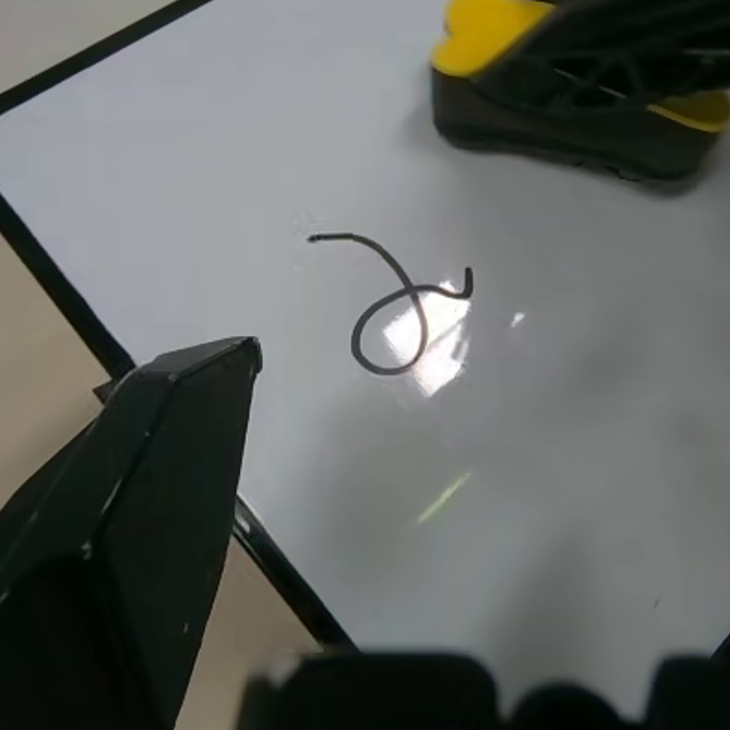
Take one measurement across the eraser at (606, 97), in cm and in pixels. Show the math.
Physical size ~ 7.0 cm
Edge pixels: (431, 58), (727, 125)
Size in pixels = sqrt((727 - 431)**2 + (125 - 58)**2) = 303 px
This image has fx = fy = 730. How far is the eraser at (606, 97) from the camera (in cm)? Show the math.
Depth = focal length * physical size / size in pixels = 730 * 7.0 / 303 = 16.9 cm
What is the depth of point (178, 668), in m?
0.074
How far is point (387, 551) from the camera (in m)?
0.152
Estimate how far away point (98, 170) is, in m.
0.173
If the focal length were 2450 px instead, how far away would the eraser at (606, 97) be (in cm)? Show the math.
Depth = focal length * physical size / size in pixels = 2450 * 7.0 / 303 = 56.6 cm
